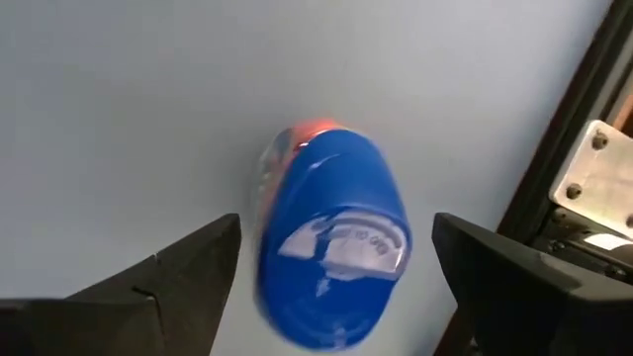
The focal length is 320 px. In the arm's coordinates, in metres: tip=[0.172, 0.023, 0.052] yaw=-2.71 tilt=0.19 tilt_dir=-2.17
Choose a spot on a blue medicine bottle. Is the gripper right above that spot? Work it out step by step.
Blue medicine bottle: at (331, 237)
Spot straight below the gripper: (345, 232)
Offset right in the image ≈ -0.010 m
Offset up in the image ≈ 0.010 m
Image right, in the arm's axes = (cos(yaw), sin(yaw)) = (cos(-2.71), sin(-2.71)) = (-0.908, -0.418)
Image up, in the arm's axes = (-sin(yaw), cos(yaw)) = (0.418, -0.908)
Move = offset right · image right + offset up · image up = -0.010 · (-0.908, -0.418) + 0.010 · (0.418, -0.908) = (0.013, -0.005) m
Target = tip + move = (0.172, 0.023) + (0.013, -0.005) = (0.185, 0.018) m
Length of the move = √(0.013² + (-0.005)²) = 0.014 m
Lined up (within 0.02 m)? 0.014 < 0.02, so yes
